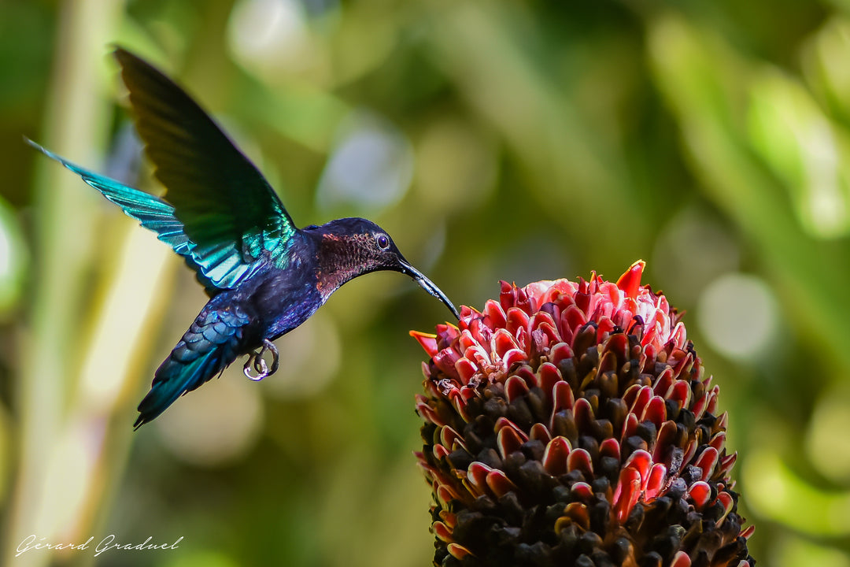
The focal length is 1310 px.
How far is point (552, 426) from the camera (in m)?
0.309
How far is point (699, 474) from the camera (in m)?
0.310
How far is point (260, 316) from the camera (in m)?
0.348
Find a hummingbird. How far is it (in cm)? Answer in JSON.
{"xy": [230, 242], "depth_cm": 35.8}
